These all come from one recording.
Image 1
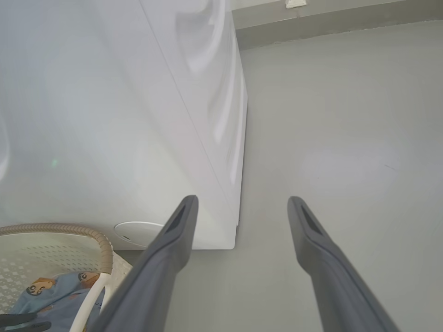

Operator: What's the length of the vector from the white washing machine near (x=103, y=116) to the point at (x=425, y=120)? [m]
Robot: 0.541 metres
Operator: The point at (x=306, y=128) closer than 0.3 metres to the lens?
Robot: no
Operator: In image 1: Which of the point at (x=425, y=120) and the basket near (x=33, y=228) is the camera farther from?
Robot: the point at (x=425, y=120)
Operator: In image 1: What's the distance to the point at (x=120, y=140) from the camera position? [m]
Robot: 0.163 metres
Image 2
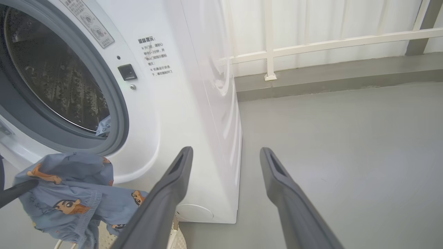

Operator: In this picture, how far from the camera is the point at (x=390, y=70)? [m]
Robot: 0.804 metres
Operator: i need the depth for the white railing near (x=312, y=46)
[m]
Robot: 0.860 metres
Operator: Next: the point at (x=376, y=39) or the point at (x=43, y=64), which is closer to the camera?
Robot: the point at (x=43, y=64)
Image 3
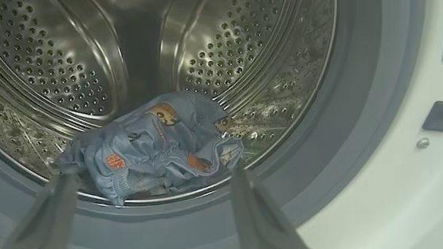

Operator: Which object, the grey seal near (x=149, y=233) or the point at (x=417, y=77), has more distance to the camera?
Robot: the grey seal near (x=149, y=233)
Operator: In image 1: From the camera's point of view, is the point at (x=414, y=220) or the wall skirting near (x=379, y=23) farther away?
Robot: the wall skirting near (x=379, y=23)
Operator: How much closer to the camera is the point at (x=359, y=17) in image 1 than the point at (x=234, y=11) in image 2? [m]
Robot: 0.169 metres
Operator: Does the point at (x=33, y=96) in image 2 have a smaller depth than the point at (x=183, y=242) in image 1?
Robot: no
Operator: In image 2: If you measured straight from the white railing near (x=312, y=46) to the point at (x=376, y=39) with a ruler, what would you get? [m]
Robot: 0.312 metres
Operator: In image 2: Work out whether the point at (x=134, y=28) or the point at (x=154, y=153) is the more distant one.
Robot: the point at (x=154, y=153)
